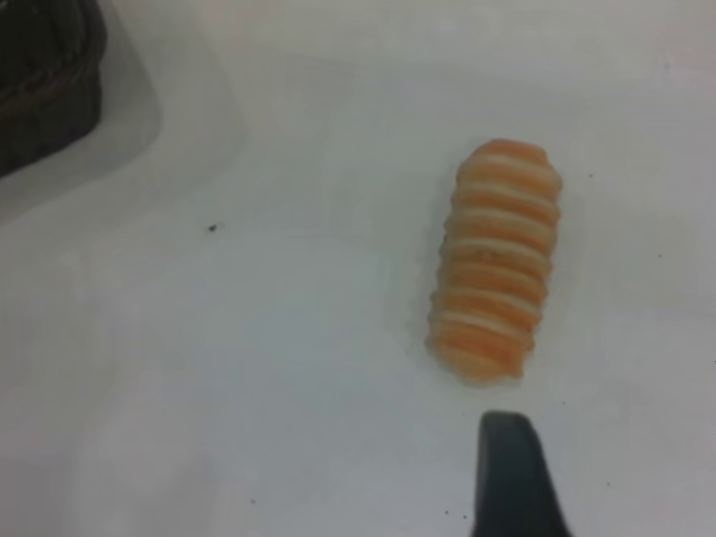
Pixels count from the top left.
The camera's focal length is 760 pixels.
Operator: Estimate the camera's range to the bread at 496,264. (Unit: millimeters) A rough figure will do.
Robot: 420 mm
Operator: Please estimate how far the basket at 21,79 lies from the bread at 496,264. (Unit: millimeters) A rough figure will do.
Robot: 303 mm
Operator: distance from point 59,119 to point 364,264 (millimeters)? A rough figure will do.
Robot: 219 mm
Operator: Of point 510,493 and point 59,119, is the latter farther from the camera? (yes/no)
Robot: yes
Operator: Hey, which is nearer the camera, point 108,505 or point 275,54?
Robot: point 108,505
Operator: Tell me the distance between point 343,267 and point 510,493. (Unit: millimeters) A rough figure will do.
Robot: 379 mm
Operator: How far does point 632,332 sit from point 275,54 (millimeters)? A rough figure will do.
Robot: 307 mm
Operator: 1000 mm — is the basket at 21,79 closer than that to the camera? (yes/no)
Robot: yes
